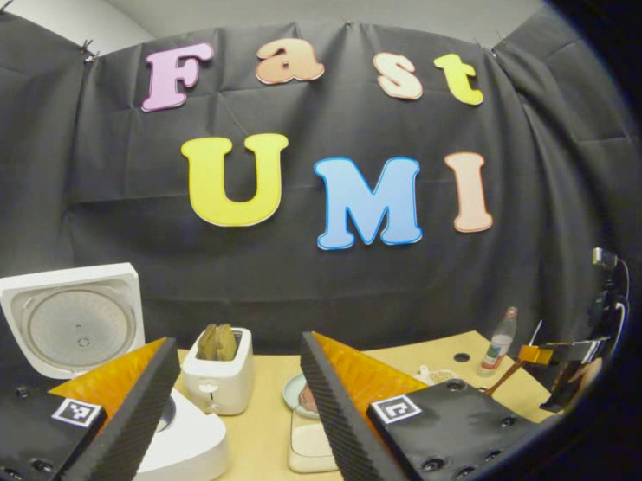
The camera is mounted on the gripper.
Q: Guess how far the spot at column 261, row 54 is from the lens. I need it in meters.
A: 0.793 m
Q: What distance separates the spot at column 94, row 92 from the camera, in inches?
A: 28.3 in
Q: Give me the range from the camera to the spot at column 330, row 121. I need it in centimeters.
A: 84.8 cm
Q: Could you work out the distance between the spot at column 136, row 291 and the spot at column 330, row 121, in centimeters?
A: 80.5 cm
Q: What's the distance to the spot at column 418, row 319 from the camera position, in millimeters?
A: 944 mm
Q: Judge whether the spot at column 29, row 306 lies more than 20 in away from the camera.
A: no
